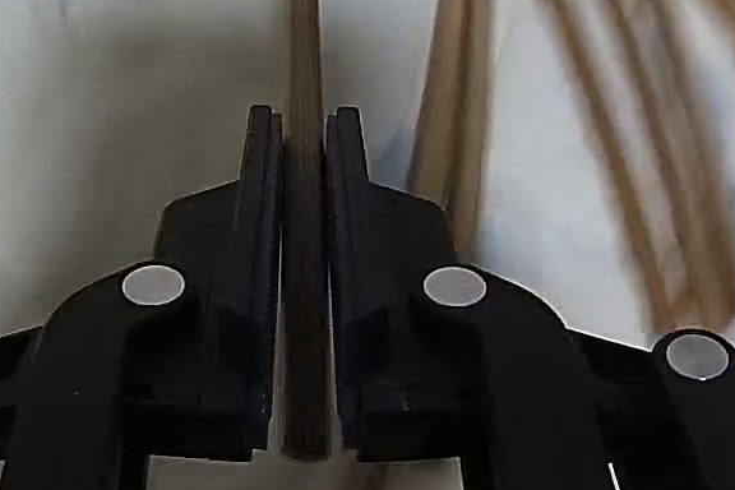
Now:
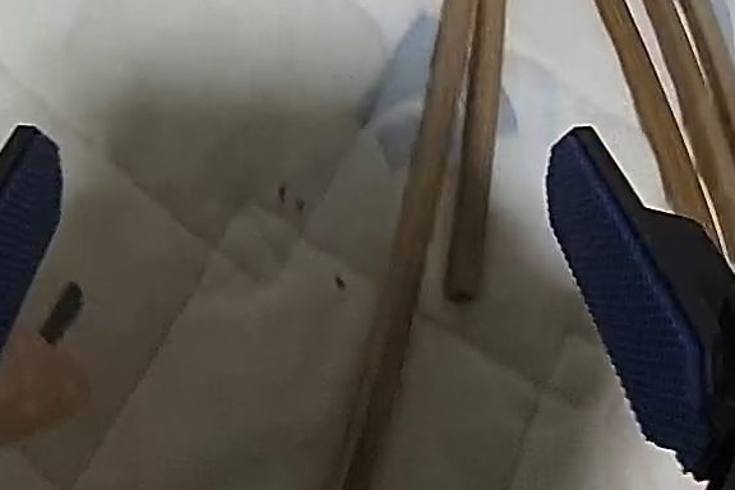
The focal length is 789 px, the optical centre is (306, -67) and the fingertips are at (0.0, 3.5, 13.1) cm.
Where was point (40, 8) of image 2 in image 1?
out of view
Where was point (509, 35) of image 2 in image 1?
[491, 156]
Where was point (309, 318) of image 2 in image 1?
out of view
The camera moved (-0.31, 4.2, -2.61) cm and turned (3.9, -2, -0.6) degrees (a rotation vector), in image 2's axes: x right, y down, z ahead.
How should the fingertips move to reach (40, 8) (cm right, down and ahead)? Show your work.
Match in image 1: out of view, so can't triangulate
Estimated depth: about 19.7 cm
Right of the camera: about -6.9 cm
Down from the camera: about 2.0 cm
From the fingertips = (right, down, depth) - fingertips = (-6.9, 2.0, 19.7) - (0.0, 3.5, 13.1) = (-6.9, -1.5, 6.6) cm
Between the fingers? no
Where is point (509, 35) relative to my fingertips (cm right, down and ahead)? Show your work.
Match in image 1: (491, 156)
Lens distortion: small
With the camera's turn undone = (491, 156) rotated by (-3.9, 2, 0.6) degrees = (522, 220)
Disparity in y = 220 - 35 = 185 px
Pixels from centre = 220 - (-67) = 287 px
Depth = (focal length * move down - pixels from centre * move ahead) / disparity = (789 * 4.2 - 287 * (-2.61)) / 185 = (3313.8 - (-749.07)) / 185 = 4062.87 / 185 = 22.0 cm
Right of the camera: about 5.8 cm
Down from the camera: about 2.9 cm
From the fingertips = (right, down, depth) - fingertips = (5.8, 2.9, 22.0) - (0.0, 3.5, 13.1) = (5.8, -0.6, 8.9) cm
Between the fingers? no
